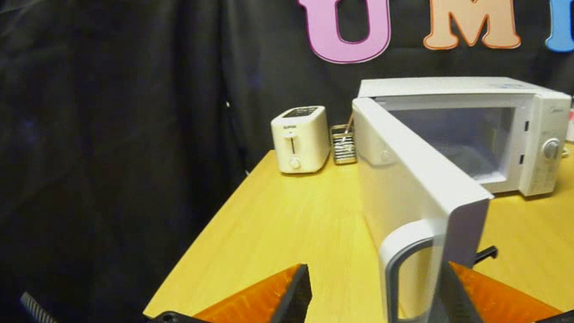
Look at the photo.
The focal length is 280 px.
[INFO] distance camera to the white microwave @ <511, 135>: 39.7 cm
[INFO] distance camera to pixel <341, 320>: 29.9 cm
[INFO] distance camera to the small rack @ <342, 145>: 76.5 cm
[INFO] distance camera to the white toaster @ <299, 138>: 70.9 cm
[INFO] distance camera to pixel <147, 175>: 64.4 cm
[INFO] distance camera to pixel <519, 287>: 24.0 cm
[INFO] pixel <347, 87> observed depth: 86.4 cm
[INFO] foreground pick, pixel <310, 140> vs pixel <230, 255>: Pixel <230, 255>
